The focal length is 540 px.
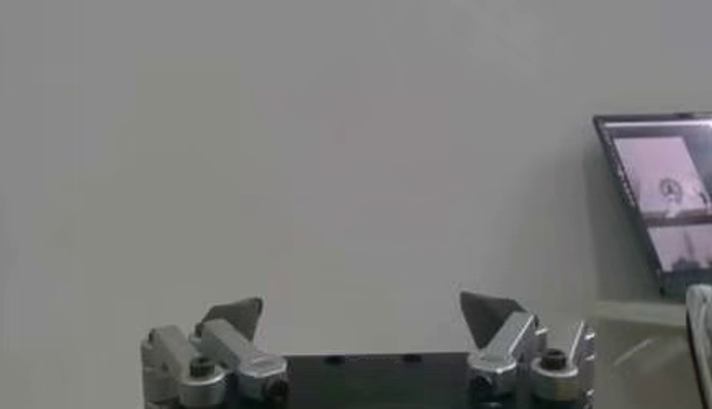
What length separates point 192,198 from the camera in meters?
0.638

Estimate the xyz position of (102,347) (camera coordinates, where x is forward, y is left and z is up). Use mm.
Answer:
(615, 291, -164)

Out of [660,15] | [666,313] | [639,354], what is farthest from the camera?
[660,15]

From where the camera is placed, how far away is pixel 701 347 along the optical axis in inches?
19.86

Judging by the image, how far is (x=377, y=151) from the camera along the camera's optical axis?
68.3cm

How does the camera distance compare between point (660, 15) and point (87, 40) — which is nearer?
point (87, 40)

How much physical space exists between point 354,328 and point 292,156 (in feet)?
0.731

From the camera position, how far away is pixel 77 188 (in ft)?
2.023

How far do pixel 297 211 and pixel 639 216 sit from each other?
427mm

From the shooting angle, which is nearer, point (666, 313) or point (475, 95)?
point (666, 313)

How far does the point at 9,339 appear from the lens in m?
0.597

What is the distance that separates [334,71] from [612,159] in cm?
38.0

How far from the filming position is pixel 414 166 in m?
0.693

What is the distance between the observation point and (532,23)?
74.9 centimetres

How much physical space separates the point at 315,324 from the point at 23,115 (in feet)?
1.371

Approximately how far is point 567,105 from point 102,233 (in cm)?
62.6

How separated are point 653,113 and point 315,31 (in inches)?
19.48

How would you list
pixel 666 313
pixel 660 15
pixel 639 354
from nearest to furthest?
pixel 666 313 < pixel 639 354 < pixel 660 15

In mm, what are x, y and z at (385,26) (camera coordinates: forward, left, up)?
(698, -38, 231)

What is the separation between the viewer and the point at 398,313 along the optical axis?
67.4 cm

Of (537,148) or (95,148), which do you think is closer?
(95,148)

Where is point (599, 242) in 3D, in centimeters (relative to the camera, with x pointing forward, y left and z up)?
(74.1, -33.3, -5.2)

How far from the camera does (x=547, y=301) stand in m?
0.716
